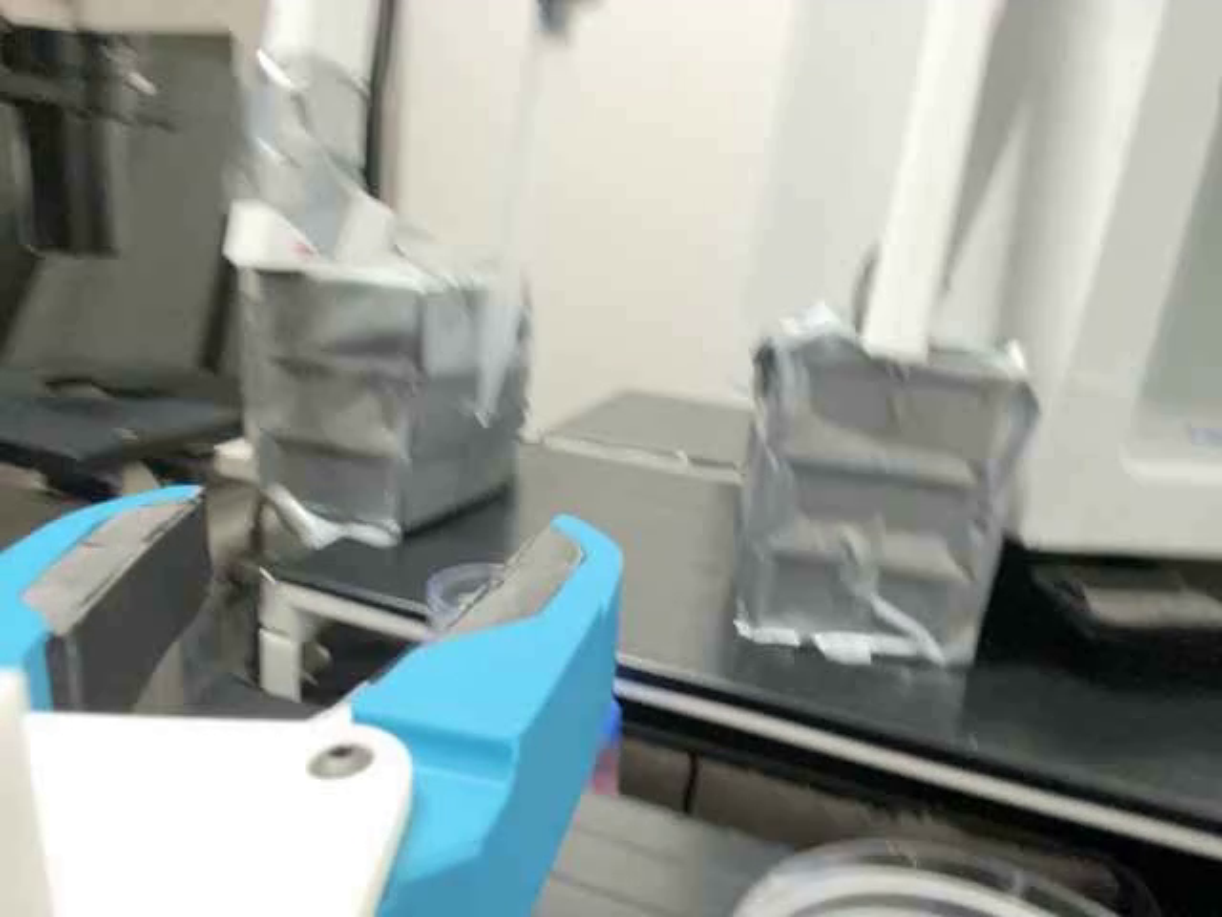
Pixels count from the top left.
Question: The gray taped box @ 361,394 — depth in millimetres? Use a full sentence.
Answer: The camera depth at the gray taped box @ 361,394 is 366 mm.

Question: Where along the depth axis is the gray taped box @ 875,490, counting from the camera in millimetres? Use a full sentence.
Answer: From where the picture was taken, the gray taped box @ 875,490 is about 298 mm away.

